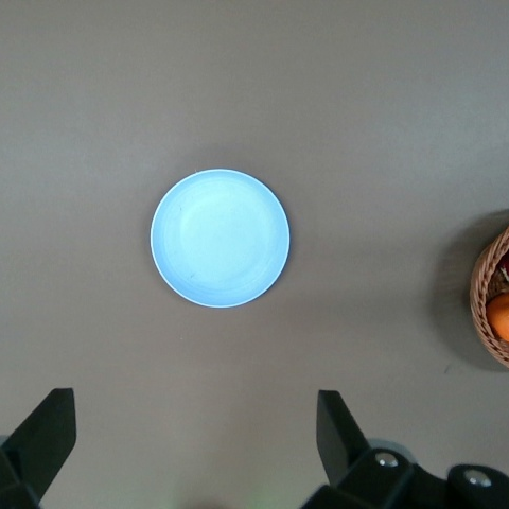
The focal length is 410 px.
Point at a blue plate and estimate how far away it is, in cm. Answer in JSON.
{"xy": [220, 232], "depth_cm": 60.8}
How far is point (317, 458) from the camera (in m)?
0.663
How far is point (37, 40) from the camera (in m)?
0.579
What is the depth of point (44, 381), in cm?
65.8
